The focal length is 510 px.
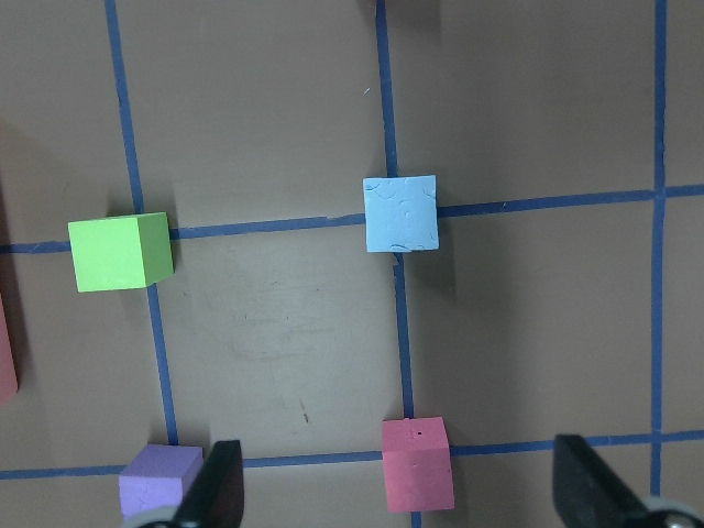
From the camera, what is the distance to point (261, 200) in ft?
1.557

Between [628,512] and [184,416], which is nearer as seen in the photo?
[628,512]

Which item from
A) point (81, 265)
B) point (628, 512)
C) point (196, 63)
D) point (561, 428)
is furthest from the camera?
point (561, 428)

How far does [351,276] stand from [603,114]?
0.876 ft

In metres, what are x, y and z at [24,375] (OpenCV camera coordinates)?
(-0.332, 0.110, 0.512)

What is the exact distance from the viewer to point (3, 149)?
0.476 meters

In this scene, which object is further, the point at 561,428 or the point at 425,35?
the point at 561,428

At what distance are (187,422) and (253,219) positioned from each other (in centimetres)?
21.7

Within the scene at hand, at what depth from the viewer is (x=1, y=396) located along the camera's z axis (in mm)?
494

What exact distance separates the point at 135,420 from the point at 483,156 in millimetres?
426

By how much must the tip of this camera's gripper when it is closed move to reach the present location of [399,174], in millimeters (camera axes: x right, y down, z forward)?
(29, -141, 305)

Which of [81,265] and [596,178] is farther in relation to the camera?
[596,178]

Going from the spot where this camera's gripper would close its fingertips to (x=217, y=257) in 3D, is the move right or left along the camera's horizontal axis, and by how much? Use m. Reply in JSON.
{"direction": "left", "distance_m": 0.143}

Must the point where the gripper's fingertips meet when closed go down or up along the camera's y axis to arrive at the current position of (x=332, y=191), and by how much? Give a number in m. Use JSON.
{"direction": "up", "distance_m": 0.126}

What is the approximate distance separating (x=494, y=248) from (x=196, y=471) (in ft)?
1.173

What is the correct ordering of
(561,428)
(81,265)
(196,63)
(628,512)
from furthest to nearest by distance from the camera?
1. (561,428)
2. (196,63)
3. (81,265)
4. (628,512)

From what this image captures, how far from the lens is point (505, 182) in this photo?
463 millimetres

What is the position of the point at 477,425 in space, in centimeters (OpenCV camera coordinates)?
(12.1, 15.6, 50.0)

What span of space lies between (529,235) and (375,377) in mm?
198

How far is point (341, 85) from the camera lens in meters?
0.455

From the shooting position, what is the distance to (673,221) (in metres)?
0.462

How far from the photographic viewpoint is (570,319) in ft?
1.576

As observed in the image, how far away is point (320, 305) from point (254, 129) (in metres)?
0.174

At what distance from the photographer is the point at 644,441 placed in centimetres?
49.6

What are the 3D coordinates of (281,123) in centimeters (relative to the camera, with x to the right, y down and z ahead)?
(-6.7, -12.9, 46.3)

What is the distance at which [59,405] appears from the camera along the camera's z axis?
20.29 inches

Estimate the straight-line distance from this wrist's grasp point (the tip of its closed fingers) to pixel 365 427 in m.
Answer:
0.360
